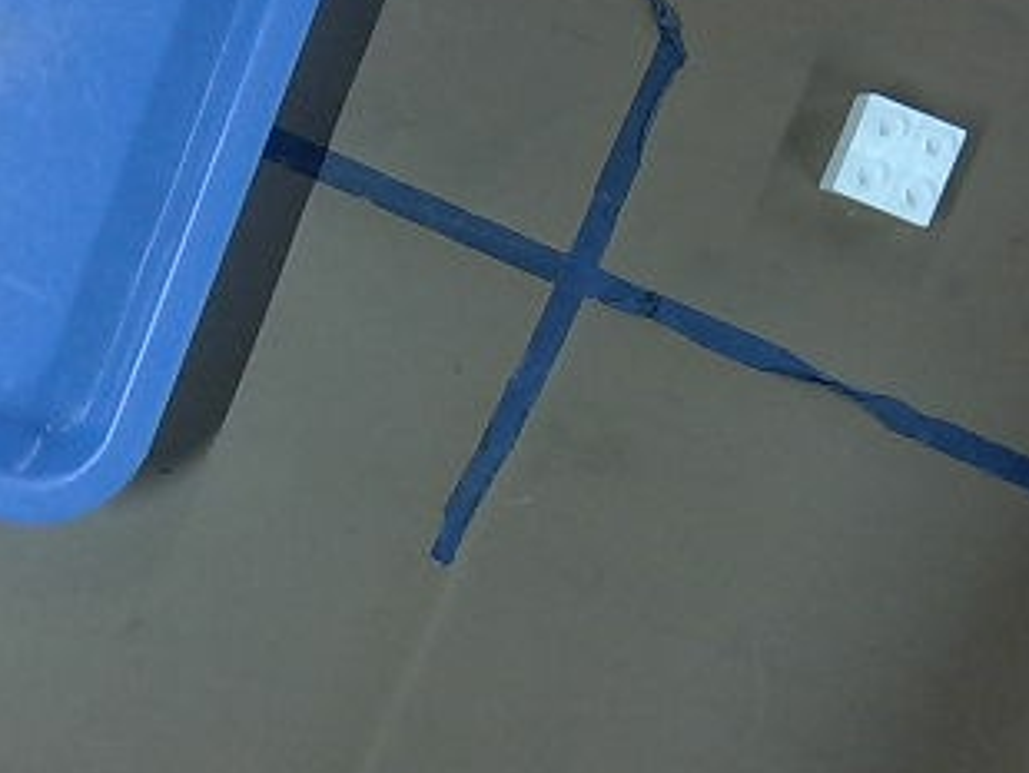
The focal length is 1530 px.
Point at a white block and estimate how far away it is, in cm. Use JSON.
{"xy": [897, 154], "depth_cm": 46.6}
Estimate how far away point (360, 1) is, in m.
0.474
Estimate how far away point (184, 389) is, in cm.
48.5
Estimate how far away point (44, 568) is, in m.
0.489
